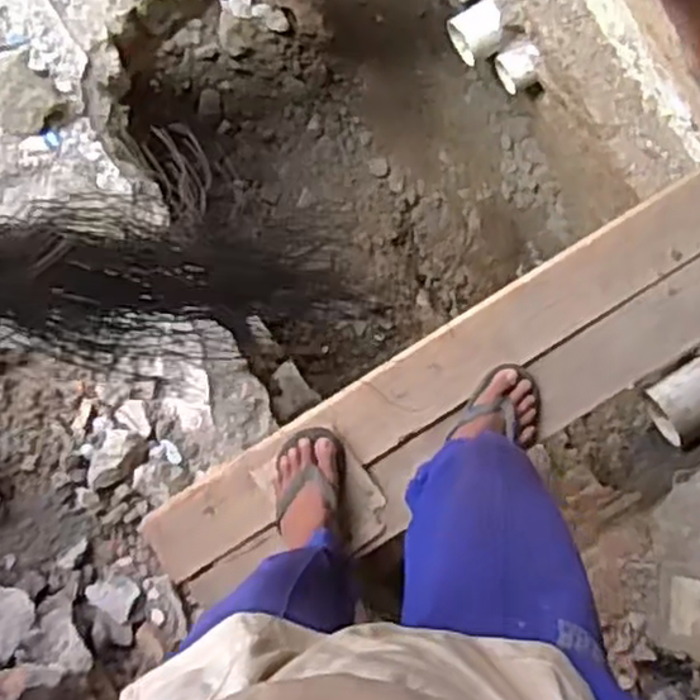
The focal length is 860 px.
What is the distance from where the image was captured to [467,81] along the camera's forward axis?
6.785 ft

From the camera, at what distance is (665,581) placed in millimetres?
1586

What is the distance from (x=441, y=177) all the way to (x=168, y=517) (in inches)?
43.30

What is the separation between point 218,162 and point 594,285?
97.8cm

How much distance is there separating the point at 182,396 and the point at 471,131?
1046mm

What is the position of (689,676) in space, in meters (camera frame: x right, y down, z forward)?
(0.619, 0.584, 1.587)

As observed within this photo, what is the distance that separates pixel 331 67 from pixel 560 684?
1.72m

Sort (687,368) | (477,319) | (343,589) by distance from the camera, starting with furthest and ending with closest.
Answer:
(687,368) > (477,319) > (343,589)

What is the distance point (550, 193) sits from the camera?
2.08 meters

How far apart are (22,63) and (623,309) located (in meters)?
1.07

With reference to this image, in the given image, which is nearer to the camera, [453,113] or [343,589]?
[343,589]

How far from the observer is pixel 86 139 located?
1.48m

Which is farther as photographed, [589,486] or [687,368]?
[589,486]

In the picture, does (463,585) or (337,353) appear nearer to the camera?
(463,585)

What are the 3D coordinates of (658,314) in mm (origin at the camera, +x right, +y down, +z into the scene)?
(497, -59, 1342)

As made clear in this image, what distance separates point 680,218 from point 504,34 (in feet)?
2.41

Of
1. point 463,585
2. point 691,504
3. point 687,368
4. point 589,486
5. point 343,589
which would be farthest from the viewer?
point 589,486

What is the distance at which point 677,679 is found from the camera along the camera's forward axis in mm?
1598

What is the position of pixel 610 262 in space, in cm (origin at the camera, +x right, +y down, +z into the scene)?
(41.4, -14.0, 131.9)

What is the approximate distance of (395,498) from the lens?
4.494ft

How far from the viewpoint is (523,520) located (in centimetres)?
78.5

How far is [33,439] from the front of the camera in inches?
55.06

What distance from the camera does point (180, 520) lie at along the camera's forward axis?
1.39 m
